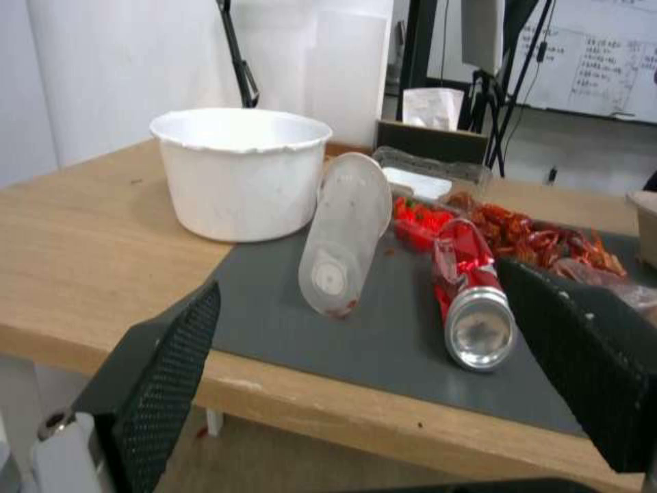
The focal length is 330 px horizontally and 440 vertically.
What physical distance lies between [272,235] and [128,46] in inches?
28.23

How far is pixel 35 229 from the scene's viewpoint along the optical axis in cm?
37.9

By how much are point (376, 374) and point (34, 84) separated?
3.387 ft

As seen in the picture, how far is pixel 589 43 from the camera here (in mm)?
2172

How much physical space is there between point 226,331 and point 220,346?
0.050ft

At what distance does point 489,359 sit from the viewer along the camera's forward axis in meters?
0.26

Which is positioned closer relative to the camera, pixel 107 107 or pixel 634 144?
pixel 107 107

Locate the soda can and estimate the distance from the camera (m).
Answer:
(473, 302), 0.247 m

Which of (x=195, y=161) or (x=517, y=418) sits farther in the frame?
(x=195, y=161)

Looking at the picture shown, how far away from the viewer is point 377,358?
267 mm

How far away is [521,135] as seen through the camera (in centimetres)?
262.1

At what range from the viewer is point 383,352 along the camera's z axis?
27.3cm

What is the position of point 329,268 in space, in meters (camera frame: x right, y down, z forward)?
(0.002, 0.012, 0.289)

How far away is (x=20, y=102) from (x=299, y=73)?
67.7cm

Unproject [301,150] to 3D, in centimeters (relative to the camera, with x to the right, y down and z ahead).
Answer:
(-2.9, -8.4, 37.4)

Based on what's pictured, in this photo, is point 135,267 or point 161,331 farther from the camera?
point 135,267

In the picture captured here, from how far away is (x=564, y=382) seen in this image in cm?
8.7

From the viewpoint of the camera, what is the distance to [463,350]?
0.26 metres
